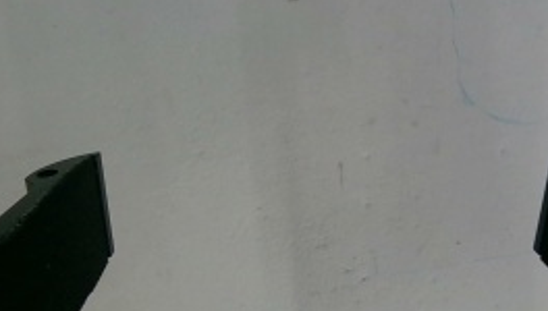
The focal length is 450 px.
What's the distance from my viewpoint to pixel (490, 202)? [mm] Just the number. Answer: 237
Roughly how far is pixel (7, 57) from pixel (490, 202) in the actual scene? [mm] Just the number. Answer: 254
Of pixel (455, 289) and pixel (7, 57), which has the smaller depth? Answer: pixel (7, 57)
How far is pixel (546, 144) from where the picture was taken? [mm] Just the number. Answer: 231
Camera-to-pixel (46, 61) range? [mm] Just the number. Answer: 215
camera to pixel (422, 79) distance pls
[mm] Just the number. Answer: 222
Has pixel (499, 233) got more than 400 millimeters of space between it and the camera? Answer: no
